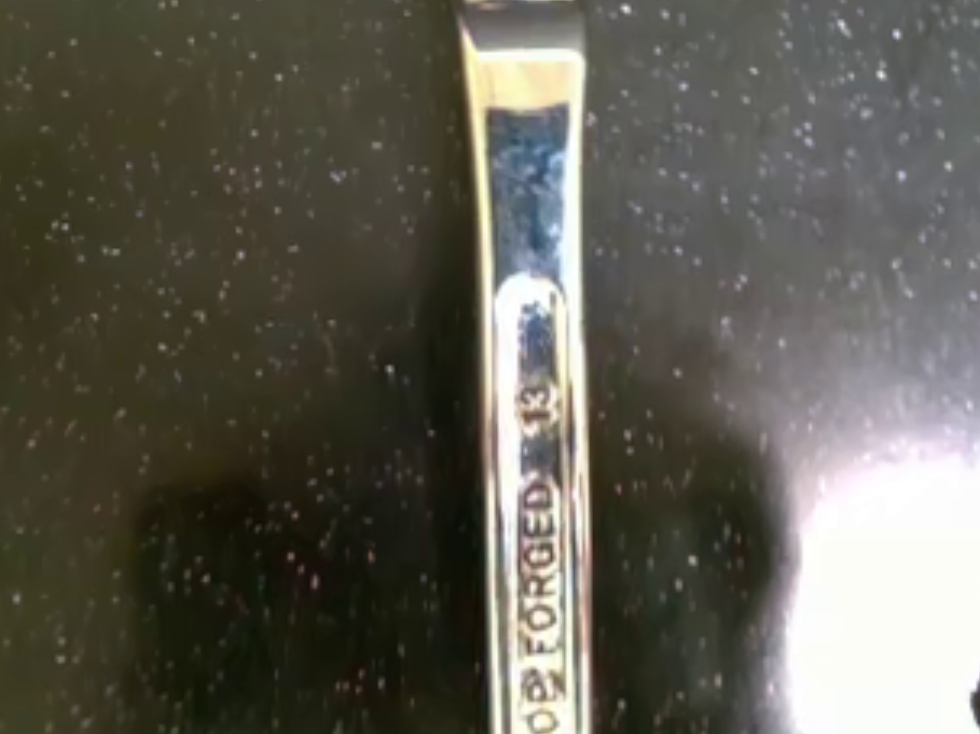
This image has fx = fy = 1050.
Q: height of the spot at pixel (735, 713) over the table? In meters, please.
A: 0.000
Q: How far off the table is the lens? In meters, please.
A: 0.130
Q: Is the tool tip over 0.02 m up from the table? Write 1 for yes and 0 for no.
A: 1.
